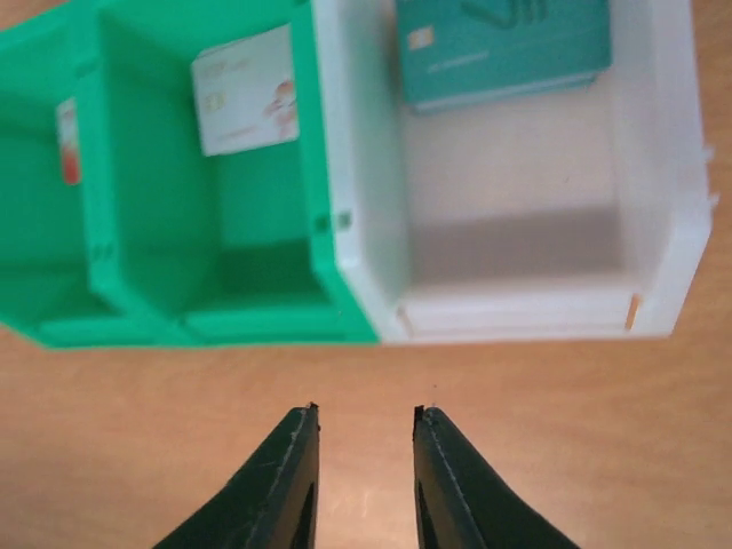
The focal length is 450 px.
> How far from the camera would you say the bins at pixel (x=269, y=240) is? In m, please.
0.270
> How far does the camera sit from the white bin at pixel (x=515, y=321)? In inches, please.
7.5
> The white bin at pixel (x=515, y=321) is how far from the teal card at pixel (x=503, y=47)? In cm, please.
11.9
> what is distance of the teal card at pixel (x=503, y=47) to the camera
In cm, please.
19.3
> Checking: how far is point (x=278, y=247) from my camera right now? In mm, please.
268
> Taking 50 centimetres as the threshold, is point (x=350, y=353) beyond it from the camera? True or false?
False
